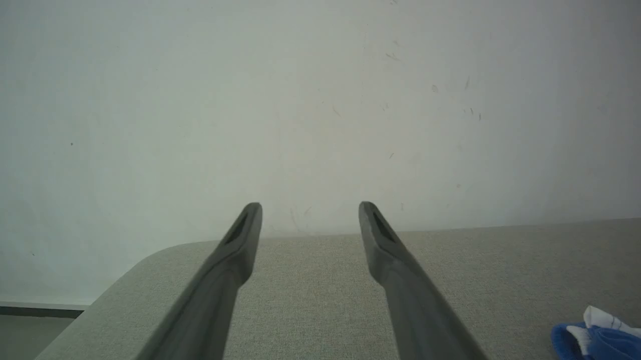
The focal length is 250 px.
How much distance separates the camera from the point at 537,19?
0.445m

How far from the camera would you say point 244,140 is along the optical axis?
1.822 ft

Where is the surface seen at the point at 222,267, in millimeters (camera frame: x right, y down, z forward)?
(-31, 31, 78)

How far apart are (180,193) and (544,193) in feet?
2.900

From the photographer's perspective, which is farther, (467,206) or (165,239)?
(165,239)

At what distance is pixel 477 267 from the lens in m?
0.334

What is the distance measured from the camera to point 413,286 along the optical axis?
6.4 centimetres

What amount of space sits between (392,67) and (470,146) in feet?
0.807

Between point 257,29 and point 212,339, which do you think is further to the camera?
point 257,29

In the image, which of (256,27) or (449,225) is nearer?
(256,27)

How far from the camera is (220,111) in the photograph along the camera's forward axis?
53.4 centimetres

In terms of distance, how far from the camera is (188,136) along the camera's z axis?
0.557m

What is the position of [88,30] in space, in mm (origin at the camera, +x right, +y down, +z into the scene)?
(-481, -295, 487)

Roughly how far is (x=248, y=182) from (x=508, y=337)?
1.723 ft

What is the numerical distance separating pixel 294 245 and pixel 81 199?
607 mm

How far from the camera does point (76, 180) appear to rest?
60.5cm

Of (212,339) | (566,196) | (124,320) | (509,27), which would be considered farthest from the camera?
(566,196)

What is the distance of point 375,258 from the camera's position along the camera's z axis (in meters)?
0.080

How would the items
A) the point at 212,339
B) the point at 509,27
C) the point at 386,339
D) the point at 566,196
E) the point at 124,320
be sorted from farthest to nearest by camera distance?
the point at 566,196
the point at 509,27
the point at 124,320
the point at 386,339
the point at 212,339

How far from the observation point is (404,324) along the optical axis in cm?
6.2

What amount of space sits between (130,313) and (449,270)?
1.446 ft

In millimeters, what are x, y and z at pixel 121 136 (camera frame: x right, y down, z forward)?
(-460, -81, 562)

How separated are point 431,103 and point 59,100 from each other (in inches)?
32.59
